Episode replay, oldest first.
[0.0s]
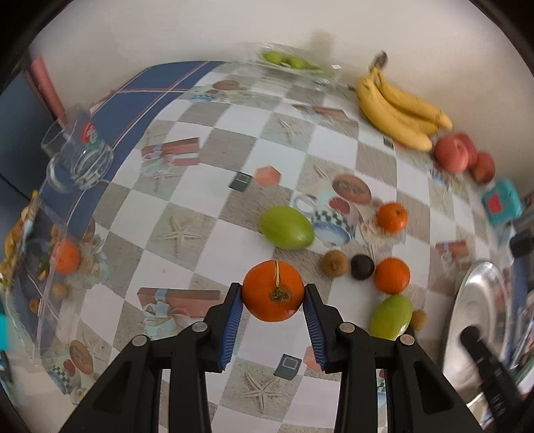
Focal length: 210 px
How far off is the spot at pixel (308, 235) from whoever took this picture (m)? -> Roughly 0.186 m.
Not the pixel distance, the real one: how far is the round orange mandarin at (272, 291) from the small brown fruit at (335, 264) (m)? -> Somewhere around 0.097 m.
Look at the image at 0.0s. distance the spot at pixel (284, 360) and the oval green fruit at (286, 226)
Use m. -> Somewhere around 0.125 m.
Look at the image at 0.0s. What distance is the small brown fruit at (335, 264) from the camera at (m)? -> Approximately 0.180 m.
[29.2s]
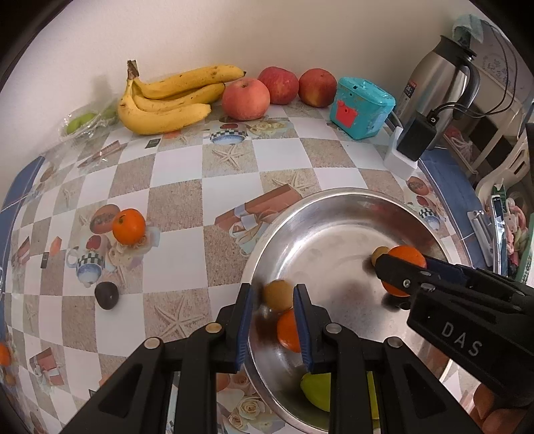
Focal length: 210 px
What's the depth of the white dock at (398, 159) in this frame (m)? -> Close to 0.242 m.
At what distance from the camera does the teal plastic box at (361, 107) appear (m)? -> 0.232 m.
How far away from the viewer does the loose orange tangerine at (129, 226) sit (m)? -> I'd say 0.160 m.
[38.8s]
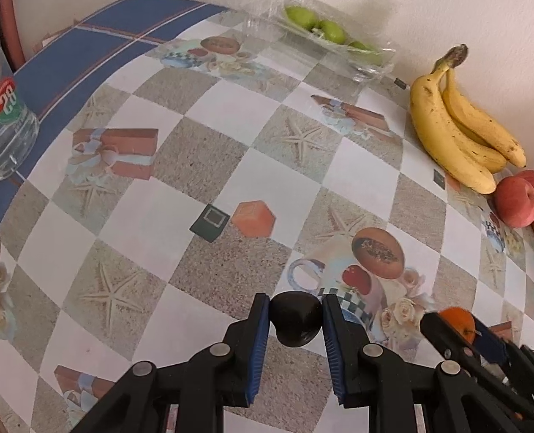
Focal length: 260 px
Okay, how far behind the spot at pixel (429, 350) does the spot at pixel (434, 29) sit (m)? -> I'd say 0.062 m.
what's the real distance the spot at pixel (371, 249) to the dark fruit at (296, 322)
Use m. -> About 0.117 m.
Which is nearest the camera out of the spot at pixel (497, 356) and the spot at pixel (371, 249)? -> The spot at pixel (497, 356), by the look of it.
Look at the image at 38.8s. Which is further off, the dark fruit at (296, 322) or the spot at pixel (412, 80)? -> Farther: the spot at pixel (412, 80)
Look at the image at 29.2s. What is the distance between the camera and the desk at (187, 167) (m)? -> Estimated at 0.225 m.
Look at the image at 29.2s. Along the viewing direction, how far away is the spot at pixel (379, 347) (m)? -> That's 0.068 m.
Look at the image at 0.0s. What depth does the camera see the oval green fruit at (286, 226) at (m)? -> 0.178 m, roughly.
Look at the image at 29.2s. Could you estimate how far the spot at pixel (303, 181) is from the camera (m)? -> Its depth is about 0.230 m.
